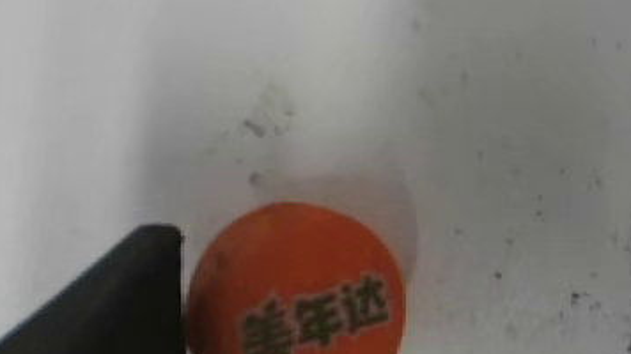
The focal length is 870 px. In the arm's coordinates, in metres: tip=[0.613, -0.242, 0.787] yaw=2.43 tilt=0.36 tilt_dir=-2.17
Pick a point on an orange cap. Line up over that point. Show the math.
Orange cap: at (296, 301)
Where the gripper would land: (412, 287)
Error right in the picture ≈ -0.016 m
Error up in the picture ≈ 0.000 m
Picture right, in the arm's axes = (cos(yaw), sin(yaw)) = (cos(2.43), sin(2.43)) = (-0.757, 0.653)
Picture up, in the arm's axes = (-sin(yaw), cos(yaw)) = (-0.653, -0.757)
Move = error right * picture right + error up * picture up = -0.016 * (-0.757, 0.653) + 0.000 * (-0.653, -0.757) = (0.012, -0.010) m
New position = tip + move = (0.613, -0.242) + (0.012, -0.010) = (0.625, -0.252) m
Length of the move = sqrt(0.012^2 + (-0.010)^2) = 0.016 m
Lined up before the move (within 0.02 m)? 0.016 < 0.02, so yes
